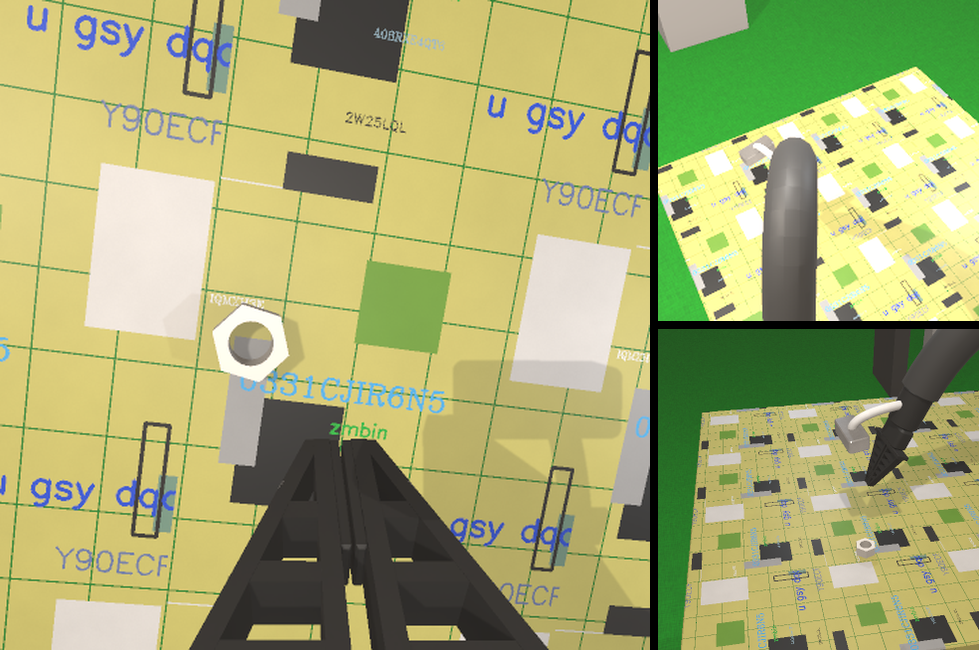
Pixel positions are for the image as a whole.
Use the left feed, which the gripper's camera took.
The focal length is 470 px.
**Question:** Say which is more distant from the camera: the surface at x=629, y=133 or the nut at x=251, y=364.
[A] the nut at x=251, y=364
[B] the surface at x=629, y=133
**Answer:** B

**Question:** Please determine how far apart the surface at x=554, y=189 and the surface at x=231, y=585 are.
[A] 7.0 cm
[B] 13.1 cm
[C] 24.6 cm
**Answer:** C

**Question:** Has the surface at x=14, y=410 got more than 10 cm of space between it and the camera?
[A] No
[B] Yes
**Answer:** B

